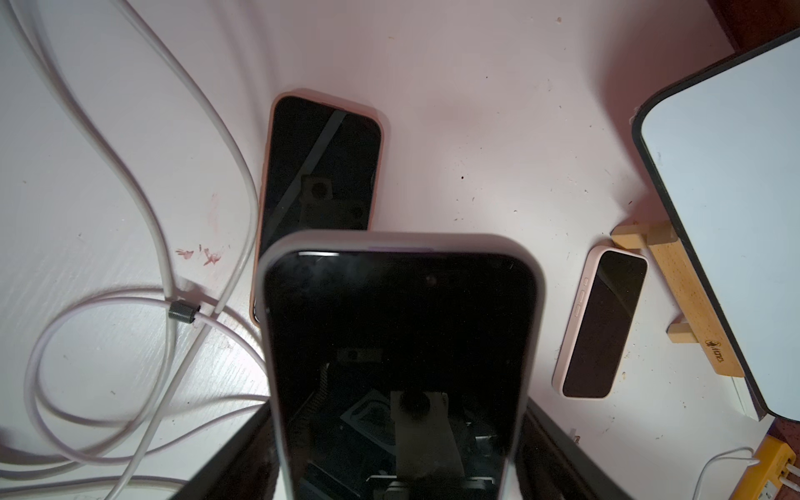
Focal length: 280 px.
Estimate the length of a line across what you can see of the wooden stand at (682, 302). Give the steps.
Real size ≈ 18.3 cm
Edge pixels: (637, 224), (725, 375)
Apparent size = √((725 - 637)² + (375 - 224)²) = 175 px
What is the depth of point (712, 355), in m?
0.284
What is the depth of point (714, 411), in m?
0.390
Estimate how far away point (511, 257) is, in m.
0.067
